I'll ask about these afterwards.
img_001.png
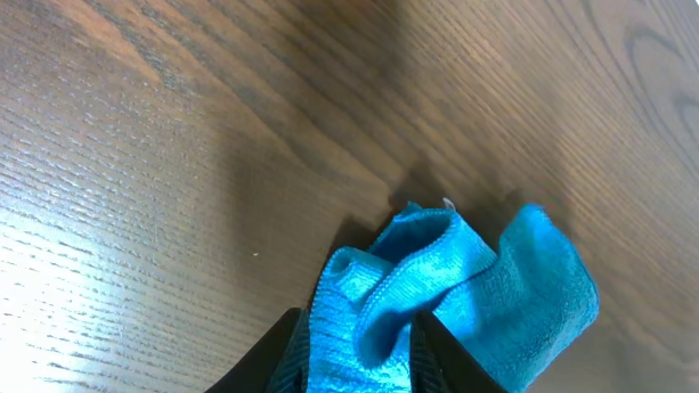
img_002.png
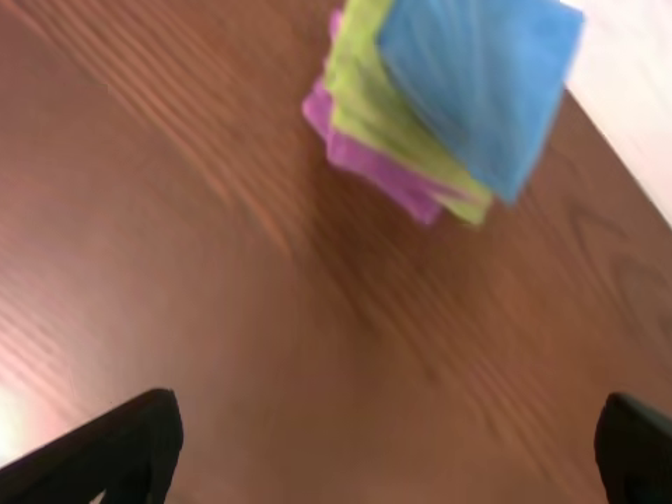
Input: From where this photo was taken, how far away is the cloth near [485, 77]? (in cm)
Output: The cloth near [485, 77] is at a depth of 29.6 centimeters.
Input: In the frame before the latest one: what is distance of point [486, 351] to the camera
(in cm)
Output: From the lens, point [486, 351] is about 20.1 centimeters away.
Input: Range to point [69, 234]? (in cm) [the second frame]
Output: Measured from the camera, point [69, 234] is 32.8 centimeters away.
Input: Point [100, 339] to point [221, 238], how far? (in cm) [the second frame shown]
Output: The straight-line distance between point [100, 339] and point [221, 238] is 10.7 centimeters.
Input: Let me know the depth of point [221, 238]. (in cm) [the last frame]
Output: The depth at point [221, 238] is 36.0 centimeters.
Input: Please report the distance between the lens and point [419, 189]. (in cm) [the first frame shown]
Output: The distance between the lens and point [419, 189] is 23.3 centimeters.
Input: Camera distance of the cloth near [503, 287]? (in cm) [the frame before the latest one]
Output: The cloth near [503, 287] has a depth from the camera of 21.0 centimeters.
